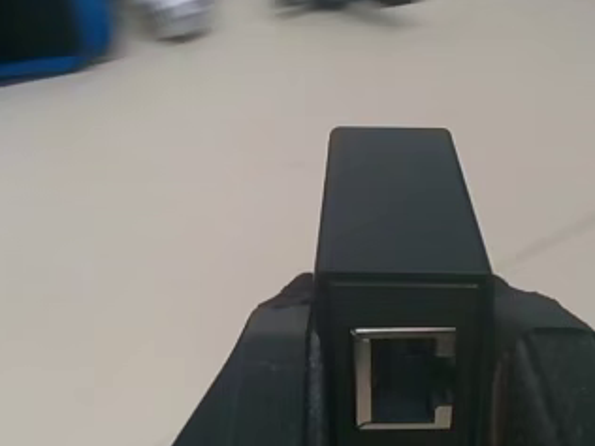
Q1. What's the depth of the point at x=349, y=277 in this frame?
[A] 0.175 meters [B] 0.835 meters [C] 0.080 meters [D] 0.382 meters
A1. [C] 0.080 meters

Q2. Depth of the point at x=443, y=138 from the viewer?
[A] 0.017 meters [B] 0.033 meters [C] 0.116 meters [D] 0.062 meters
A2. [C] 0.116 meters

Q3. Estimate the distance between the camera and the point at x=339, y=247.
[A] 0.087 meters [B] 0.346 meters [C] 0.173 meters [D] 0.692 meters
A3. [A] 0.087 meters

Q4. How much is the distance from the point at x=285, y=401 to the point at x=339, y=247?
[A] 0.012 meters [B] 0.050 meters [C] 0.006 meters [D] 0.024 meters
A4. [D] 0.024 meters

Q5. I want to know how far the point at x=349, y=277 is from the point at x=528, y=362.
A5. 0.021 meters

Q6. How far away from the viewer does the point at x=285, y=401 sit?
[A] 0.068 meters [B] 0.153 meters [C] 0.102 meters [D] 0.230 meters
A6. [A] 0.068 meters

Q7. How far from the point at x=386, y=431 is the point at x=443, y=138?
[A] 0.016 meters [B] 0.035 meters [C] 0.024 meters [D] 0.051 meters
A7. [D] 0.051 meters

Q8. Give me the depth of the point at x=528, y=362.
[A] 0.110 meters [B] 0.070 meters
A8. [B] 0.070 meters

